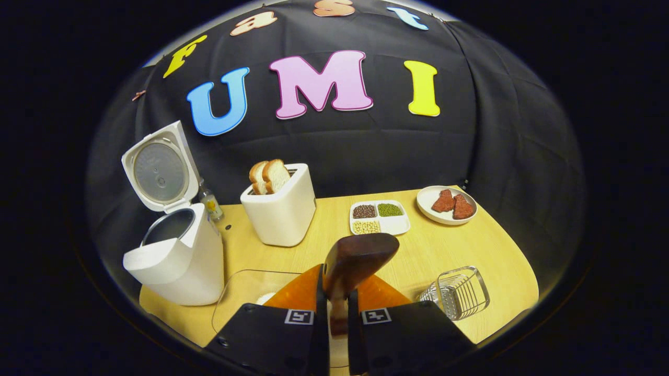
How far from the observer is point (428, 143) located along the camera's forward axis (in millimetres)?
626

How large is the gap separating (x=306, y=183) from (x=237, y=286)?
1.131ft

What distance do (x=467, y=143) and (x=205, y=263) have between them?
3.660ft

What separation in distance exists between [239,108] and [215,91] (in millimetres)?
187

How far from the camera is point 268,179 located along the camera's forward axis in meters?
0.342

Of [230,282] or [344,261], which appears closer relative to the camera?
[344,261]

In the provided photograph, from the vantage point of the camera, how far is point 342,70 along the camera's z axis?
0.460 meters

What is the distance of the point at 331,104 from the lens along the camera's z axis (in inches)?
20.93

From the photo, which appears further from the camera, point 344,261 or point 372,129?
point 372,129

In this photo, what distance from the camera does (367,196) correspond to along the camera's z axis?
0.578m

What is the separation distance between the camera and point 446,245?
12.53 inches

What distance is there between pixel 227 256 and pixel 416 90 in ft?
3.096

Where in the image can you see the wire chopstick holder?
[460, 292]

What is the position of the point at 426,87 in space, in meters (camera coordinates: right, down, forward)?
(0.394, -0.514, 0.493)

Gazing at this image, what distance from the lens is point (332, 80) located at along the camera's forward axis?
18.93 inches

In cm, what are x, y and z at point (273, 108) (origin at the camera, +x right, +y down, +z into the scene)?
(-22.7, -35.8, 52.0)

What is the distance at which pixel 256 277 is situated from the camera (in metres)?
0.299

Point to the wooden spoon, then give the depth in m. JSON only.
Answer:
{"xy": [360, 258], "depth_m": 0.067}

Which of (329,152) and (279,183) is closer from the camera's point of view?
(279,183)
